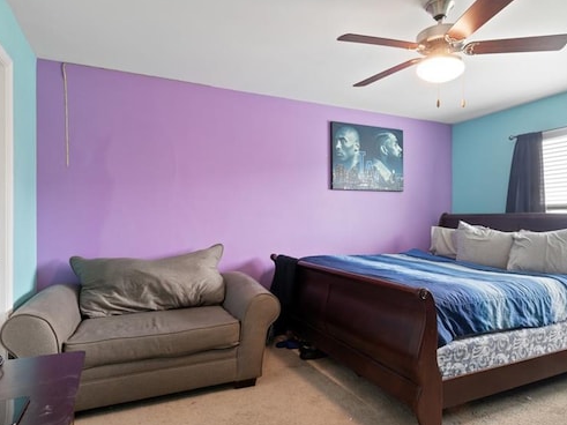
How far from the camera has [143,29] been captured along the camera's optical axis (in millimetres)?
2442

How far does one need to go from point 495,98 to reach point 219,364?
355 cm

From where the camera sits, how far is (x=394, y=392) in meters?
1.84

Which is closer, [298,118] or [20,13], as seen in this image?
[20,13]

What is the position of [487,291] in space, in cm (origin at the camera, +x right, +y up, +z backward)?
(122, -47, -203)

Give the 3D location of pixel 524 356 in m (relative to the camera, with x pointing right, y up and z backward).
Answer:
(1.47, -0.87, -2.05)

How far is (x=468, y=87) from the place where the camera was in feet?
10.6

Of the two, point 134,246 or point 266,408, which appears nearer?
point 266,408

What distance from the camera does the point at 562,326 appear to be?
87.6 inches

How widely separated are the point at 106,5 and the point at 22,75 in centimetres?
86

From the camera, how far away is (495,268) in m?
2.99

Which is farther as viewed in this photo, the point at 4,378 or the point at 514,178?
the point at 514,178

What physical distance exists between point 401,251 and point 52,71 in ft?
12.5

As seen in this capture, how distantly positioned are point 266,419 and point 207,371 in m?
0.53

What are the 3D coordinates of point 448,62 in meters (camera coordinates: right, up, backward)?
(0.94, 0.85, -2.00)

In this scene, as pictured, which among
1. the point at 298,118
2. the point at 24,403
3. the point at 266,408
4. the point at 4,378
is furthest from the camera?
the point at 298,118

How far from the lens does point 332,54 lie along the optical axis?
8.86 ft

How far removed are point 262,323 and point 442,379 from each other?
1170 millimetres

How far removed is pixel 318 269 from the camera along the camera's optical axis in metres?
2.80

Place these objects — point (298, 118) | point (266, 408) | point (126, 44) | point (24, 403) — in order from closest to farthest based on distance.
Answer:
point (24, 403)
point (266, 408)
point (126, 44)
point (298, 118)

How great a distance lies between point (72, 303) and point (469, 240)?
11.0 ft

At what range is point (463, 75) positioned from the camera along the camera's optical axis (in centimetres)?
301

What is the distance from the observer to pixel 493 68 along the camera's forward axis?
2.84 metres
